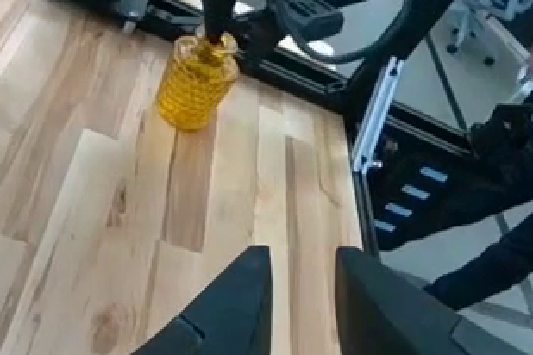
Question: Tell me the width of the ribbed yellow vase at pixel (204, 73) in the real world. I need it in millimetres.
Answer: Maybe 69 millimetres.

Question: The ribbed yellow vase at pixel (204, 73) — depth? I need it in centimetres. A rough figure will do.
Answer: 56 centimetres, roughly.

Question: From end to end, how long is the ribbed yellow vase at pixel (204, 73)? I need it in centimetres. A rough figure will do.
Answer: About 10 centimetres.

